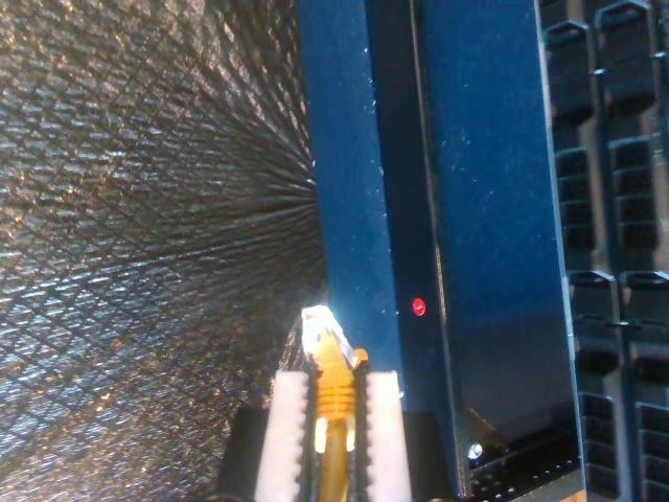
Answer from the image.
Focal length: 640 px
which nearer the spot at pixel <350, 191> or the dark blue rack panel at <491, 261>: The spot at pixel <350, 191>.
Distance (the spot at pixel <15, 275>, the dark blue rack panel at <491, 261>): 32.8 cm.
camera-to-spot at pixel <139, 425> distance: 28.2 cm.
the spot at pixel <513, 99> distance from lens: 49.3 cm.
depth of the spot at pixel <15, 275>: 25.7 cm.
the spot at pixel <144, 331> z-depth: 28.6 cm.
